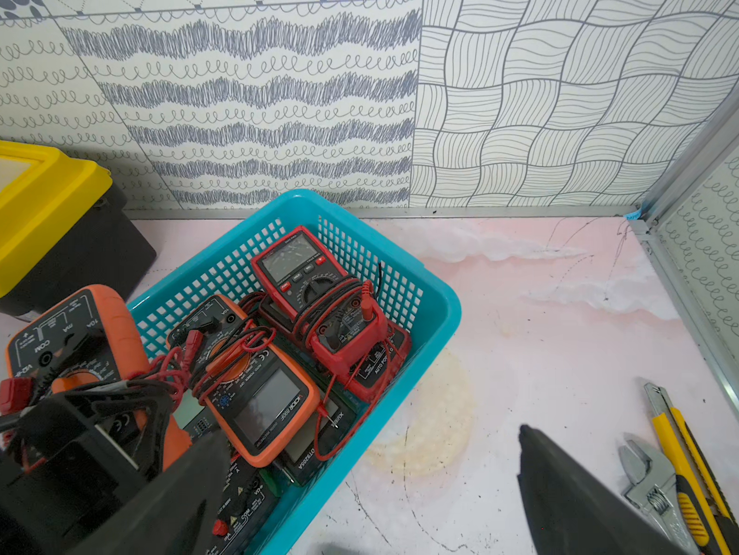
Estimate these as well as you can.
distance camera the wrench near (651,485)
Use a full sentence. Seen from the camera, the wrench near (651,485) lies at a depth of 295 mm.
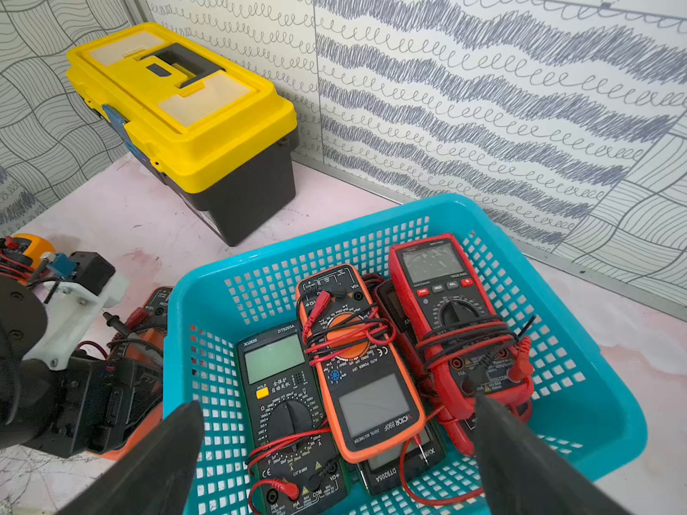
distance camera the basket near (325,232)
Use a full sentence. Seen from the camera, the basket near (325,232) lies at a depth of 324 mm.
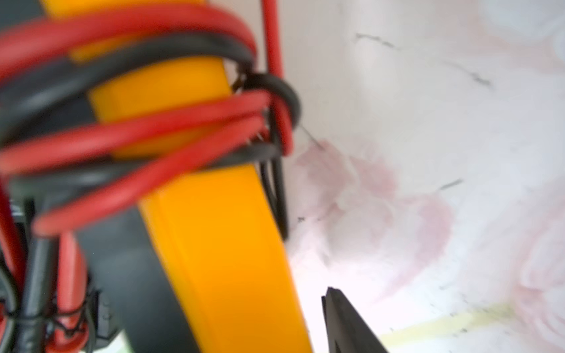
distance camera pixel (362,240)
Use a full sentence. Seen from the camera, pixel (362,240) lies at a depth of 109 mm.
